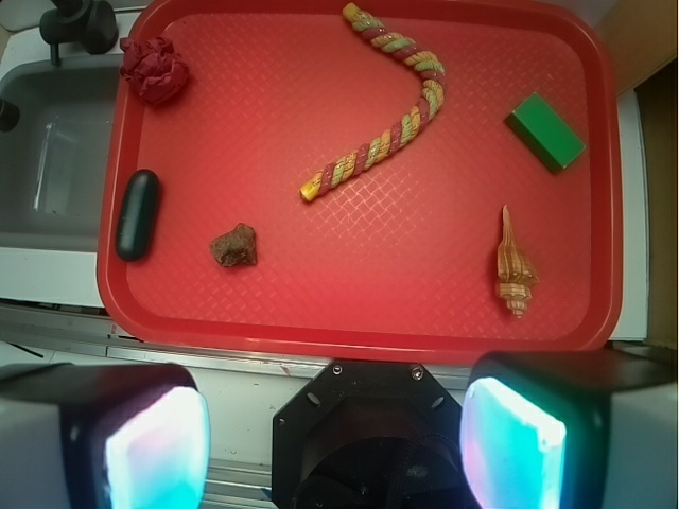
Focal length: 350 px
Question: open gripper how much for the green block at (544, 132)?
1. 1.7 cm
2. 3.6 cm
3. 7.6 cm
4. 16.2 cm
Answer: 2.

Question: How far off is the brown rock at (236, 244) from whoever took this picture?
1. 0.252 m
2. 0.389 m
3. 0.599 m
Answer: 1.

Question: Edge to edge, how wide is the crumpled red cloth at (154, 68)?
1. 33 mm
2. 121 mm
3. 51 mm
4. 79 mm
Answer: 3.

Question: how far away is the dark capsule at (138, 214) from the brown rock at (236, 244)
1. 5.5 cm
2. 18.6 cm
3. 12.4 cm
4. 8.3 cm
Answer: 4.

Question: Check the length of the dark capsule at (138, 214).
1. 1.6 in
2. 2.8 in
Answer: 2.

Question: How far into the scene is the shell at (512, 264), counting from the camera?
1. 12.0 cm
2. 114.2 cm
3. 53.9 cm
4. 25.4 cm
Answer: 4.

